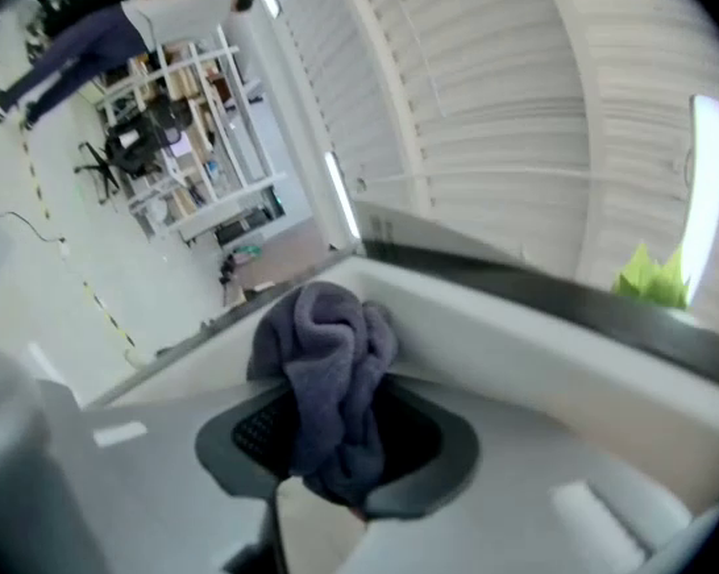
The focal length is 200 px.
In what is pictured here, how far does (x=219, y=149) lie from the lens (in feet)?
6.043

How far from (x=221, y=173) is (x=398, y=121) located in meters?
2.224

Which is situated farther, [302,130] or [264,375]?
[302,130]

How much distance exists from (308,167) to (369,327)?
3418mm

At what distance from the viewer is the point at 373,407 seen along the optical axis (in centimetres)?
8.8

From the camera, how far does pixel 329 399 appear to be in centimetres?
7.9

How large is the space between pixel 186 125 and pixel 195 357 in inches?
82.33

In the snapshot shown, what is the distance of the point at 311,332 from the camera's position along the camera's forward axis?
0.087 metres

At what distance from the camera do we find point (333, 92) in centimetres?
185.9

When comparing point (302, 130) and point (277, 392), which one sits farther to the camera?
point (302, 130)

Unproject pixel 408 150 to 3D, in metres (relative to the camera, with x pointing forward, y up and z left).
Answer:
(1.625, 1.268, -0.490)

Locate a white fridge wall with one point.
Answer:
(533, 342)

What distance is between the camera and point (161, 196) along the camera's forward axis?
1512mm

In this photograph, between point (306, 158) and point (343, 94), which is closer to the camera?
point (343, 94)

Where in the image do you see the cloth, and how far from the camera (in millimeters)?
(325, 342), 86 millimeters

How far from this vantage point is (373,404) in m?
0.088

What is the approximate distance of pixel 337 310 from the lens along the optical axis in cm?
9.7

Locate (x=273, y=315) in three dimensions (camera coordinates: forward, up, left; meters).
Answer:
(0.094, -0.015, 0.043)

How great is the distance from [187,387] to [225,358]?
48 millimetres
